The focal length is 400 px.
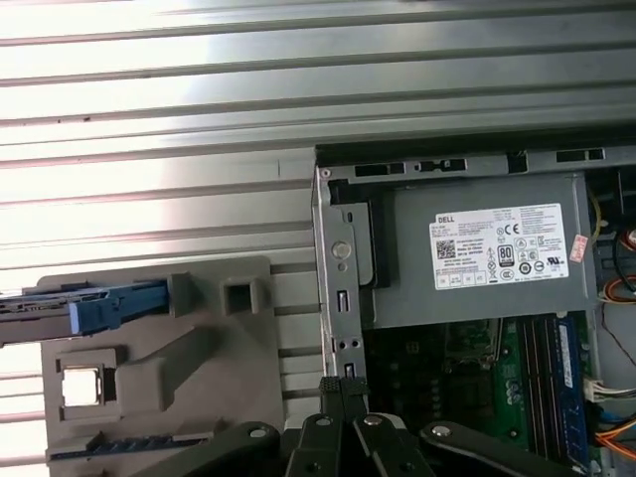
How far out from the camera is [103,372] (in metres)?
0.355

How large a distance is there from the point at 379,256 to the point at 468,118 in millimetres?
249

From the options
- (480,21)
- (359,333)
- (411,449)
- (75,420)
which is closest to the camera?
(411,449)

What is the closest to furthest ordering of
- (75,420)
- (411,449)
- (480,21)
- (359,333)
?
1. (411,449)
2. (359,333)
3. (75,420)
4. (480,21)

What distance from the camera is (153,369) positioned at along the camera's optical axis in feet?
0.747

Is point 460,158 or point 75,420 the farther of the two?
point 75,420

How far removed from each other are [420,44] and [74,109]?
34.8 cm

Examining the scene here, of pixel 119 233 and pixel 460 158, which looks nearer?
pixel 460 158

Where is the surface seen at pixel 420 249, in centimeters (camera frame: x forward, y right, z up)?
(22.1, 5.9, -0.4)

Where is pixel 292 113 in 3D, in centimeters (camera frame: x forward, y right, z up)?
(38.5, -2.2, 12.6)

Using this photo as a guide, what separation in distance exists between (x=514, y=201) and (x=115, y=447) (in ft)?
1.221

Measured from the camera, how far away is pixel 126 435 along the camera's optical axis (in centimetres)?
36.0

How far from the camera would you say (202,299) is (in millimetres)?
368

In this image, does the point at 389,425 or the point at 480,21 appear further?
the point at 480,21

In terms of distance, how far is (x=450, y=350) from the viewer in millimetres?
353

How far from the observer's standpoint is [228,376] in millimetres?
366

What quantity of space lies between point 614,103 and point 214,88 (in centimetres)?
40.1

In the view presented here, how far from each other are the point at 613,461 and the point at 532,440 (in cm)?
7.1

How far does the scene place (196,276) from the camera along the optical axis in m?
0.370

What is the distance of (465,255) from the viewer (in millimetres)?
221

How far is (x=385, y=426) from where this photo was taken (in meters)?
0.109

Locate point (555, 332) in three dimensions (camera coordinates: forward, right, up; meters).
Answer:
(0.353, 0.216, -0.081)

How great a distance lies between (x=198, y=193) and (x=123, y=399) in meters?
0.207
